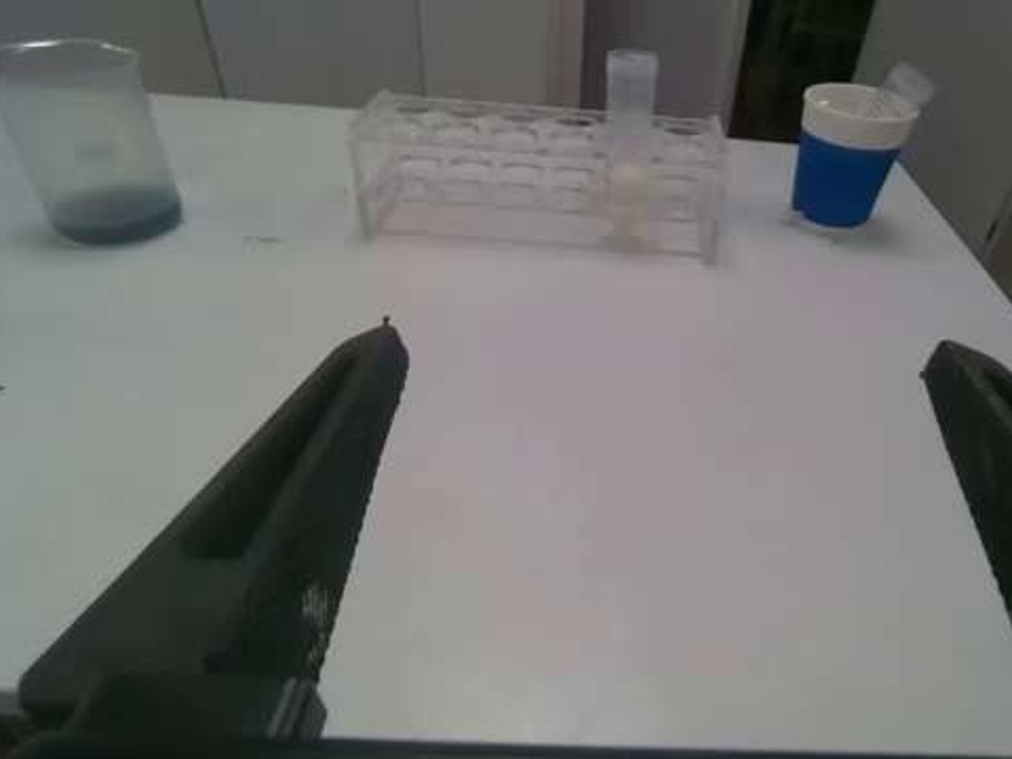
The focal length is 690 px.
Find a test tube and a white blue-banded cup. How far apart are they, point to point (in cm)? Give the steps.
Test tube: at (629, 64), depth ≈ 40.5 cm
White blue-banded cup: at (850, 138), depth ≈ 45.4 cm
Difference in the image plane ≈ 15.1 cm
Depth difference = 45.4 - 40.5 = 4.9 cm
Straight-line distance = √(difference in the image plane² + depth difference²) = √(15.1² + 4.9²) = 15.9 cm
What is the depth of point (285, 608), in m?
0.079
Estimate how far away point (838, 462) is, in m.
0.321
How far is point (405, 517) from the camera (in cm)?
28.0
